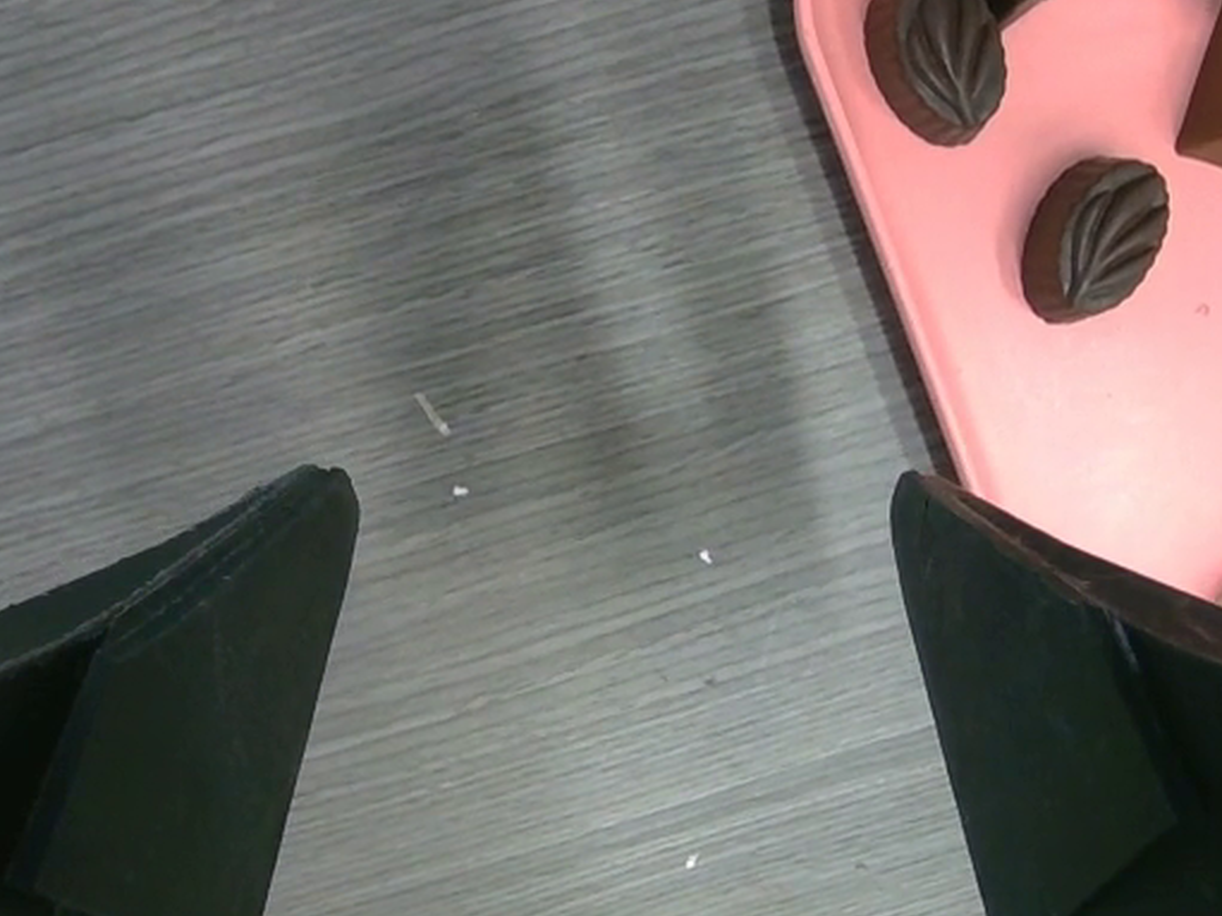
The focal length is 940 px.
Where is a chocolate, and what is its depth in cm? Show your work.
Pixel: (1096, 237)
Opposite edges: (1061, 321), (1125, 161)
Size in pixels = √((1125 − 1061)² + (321 − 161)²) = 172 px
Actual size ≈ 3.4 cm
Depth = focal length × actual size ÷ size in pixels = 940 × 3.4 ÷ 172 = 18.6 cm
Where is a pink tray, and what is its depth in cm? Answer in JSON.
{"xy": [1163, 434], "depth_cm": 20.7}
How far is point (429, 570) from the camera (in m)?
0.204
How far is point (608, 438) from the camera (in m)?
0.204
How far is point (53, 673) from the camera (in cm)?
7.4
